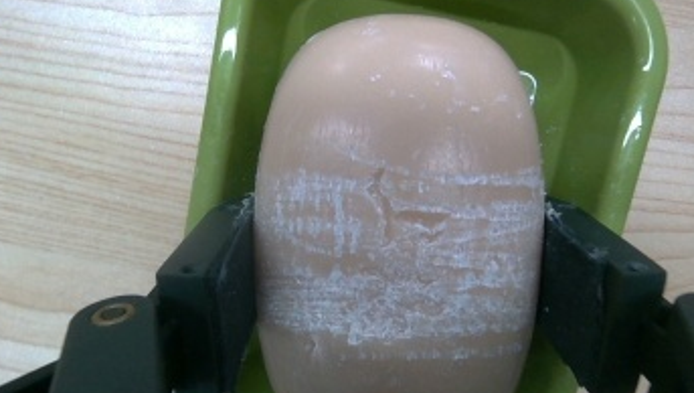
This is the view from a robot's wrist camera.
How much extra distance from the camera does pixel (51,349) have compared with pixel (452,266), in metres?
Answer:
Approx. 0.066 m.
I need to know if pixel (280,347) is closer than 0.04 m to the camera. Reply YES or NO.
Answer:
NO.
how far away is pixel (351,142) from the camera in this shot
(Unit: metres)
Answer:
Approx. 0.071 m.
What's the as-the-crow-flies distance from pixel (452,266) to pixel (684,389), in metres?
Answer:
Approx. 0.037 m.
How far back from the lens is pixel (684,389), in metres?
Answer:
Approx. 0.058 m.
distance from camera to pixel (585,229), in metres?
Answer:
Approx. 0.077 m.
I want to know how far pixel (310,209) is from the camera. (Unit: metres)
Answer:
Approx. 0.074 m.
